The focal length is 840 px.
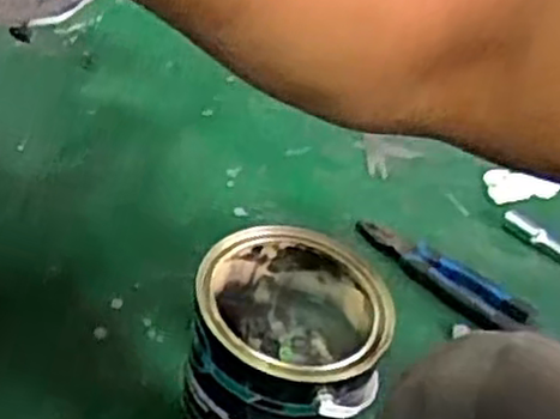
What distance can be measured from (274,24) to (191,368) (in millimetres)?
485

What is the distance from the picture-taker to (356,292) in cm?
79.6

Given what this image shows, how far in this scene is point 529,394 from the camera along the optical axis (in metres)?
0.408

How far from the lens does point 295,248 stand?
2.609ft

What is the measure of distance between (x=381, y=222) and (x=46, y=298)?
0.389m

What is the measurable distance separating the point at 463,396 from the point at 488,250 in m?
0.635

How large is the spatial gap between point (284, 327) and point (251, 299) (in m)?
0.050

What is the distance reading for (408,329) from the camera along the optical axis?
36.63 inches

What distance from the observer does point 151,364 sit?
84.2cm

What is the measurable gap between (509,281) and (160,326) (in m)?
0.400

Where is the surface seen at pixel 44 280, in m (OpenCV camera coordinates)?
(-0.256, 0.080, 0.896)

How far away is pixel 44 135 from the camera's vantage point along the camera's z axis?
1110 millimetres

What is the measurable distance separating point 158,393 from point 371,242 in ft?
1.015

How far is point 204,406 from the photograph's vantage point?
746 mm

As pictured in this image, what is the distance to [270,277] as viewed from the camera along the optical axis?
82.5cm

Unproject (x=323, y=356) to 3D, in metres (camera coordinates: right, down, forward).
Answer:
(0.036, 0.141, 0.861)

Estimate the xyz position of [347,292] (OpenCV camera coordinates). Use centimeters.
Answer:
(5.6, 7.5, 81.0)

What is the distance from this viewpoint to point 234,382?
68.8 cm
